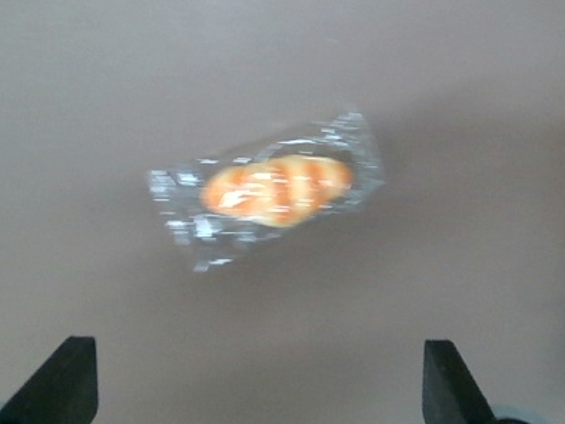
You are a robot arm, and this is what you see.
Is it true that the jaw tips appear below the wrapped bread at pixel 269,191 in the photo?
Yes.
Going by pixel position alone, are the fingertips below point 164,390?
No.
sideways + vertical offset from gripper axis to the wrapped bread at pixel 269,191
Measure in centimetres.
The gripper should go 1.1 cm to the left and 4.7 cm down.
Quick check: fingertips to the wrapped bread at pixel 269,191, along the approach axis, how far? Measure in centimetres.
Still 33.1 cm.
